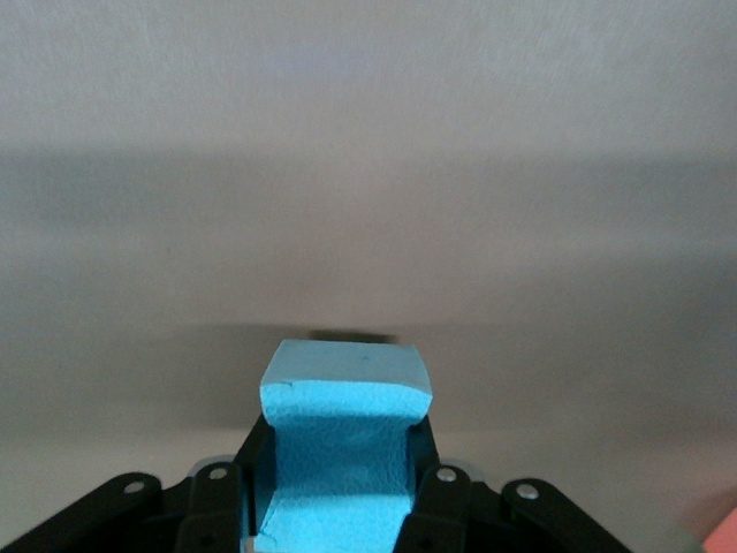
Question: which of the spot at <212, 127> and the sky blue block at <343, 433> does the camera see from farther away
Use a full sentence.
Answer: Comparing how far the spot at <212, 127> and the sky blue block at <343, 433> are from the camera, the farther is the spot at <212, 127>.

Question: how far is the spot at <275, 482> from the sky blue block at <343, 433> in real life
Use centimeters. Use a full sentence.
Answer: The spot at <275, 482> lies at a distance from the sky blue block at <343, 433> of about 3.1cm.

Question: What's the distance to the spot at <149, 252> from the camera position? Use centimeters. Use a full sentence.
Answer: The distance from the camera to the spot at <149, 252> is 19.1cm.

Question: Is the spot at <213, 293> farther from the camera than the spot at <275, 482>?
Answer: yes

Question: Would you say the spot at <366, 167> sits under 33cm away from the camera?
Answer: yes

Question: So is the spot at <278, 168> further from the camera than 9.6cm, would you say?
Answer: yes

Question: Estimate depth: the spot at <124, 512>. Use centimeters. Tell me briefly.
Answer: The spot at <124, 512> is at a depth of 9.8cm.

